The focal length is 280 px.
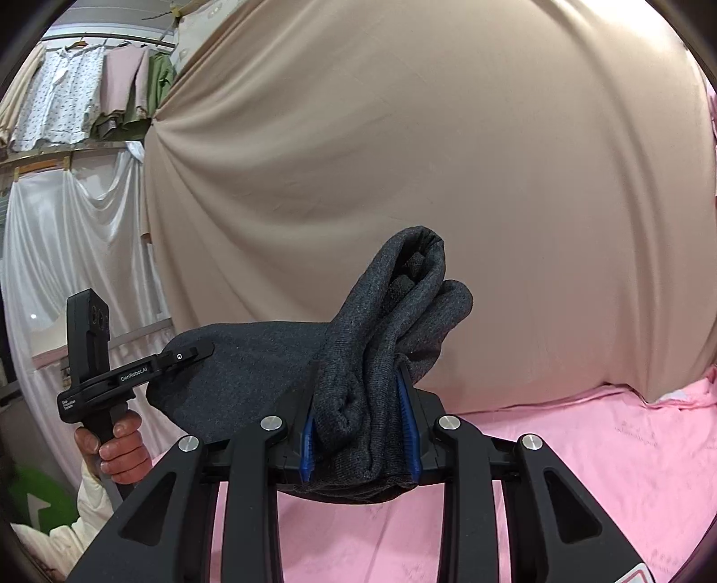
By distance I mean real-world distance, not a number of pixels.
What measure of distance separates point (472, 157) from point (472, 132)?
3.5 cm

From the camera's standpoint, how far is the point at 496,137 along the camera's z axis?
0.27m

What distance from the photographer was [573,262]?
0.29m

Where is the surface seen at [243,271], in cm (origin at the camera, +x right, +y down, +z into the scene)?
(-25.7, -7.0, 58.5)

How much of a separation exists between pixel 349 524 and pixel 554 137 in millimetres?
700

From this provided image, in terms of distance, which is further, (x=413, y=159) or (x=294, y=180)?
(x=294, y=180)

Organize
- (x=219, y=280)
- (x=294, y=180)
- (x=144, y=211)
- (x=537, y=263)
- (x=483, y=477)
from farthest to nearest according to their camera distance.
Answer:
(x=144, y=211) > (x=219, y=280) > (x=294, y=180) > (x=537, y=263) > (x=483, y=477)

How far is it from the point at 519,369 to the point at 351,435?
1.391 feet

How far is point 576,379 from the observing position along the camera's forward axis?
371 millimetres

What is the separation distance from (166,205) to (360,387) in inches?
36.19

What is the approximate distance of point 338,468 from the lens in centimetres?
7.8

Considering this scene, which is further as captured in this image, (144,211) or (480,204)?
(144,211)

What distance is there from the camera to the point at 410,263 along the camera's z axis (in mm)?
132

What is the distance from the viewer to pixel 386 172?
36.2cm

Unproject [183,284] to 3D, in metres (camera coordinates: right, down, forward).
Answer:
(-0.574, -0.060, 0.788)

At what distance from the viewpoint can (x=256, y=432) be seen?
6.8cm

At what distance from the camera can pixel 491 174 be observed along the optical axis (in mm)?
300
